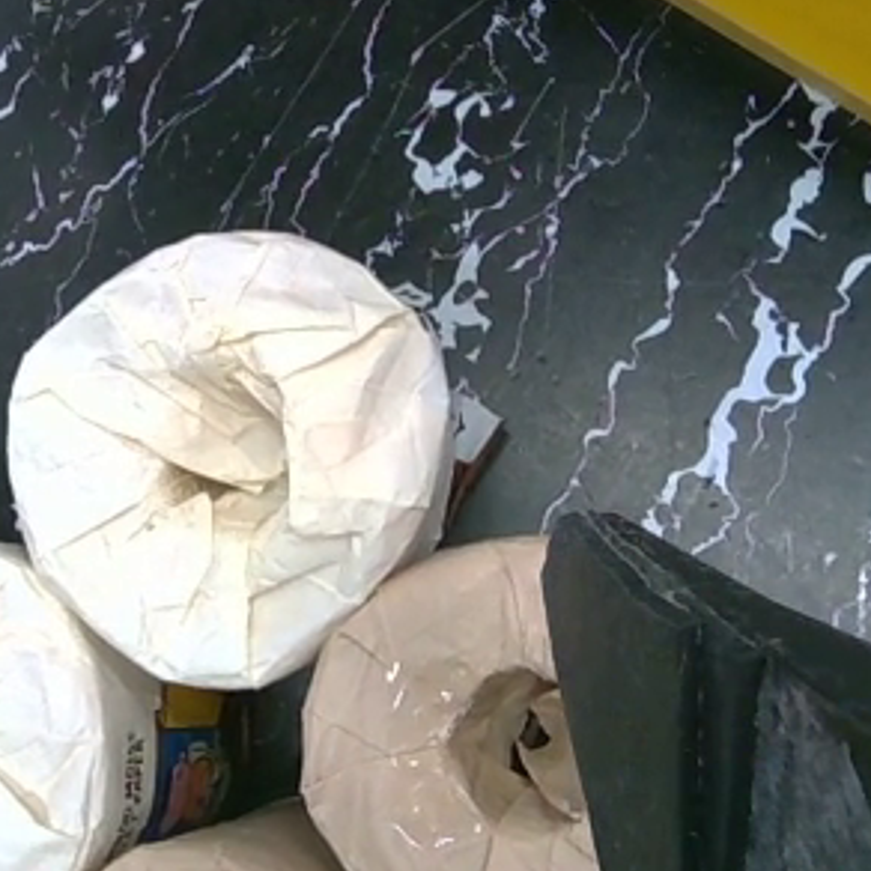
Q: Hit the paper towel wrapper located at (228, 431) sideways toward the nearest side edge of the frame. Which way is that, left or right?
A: left
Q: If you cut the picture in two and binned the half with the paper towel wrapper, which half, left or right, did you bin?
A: left
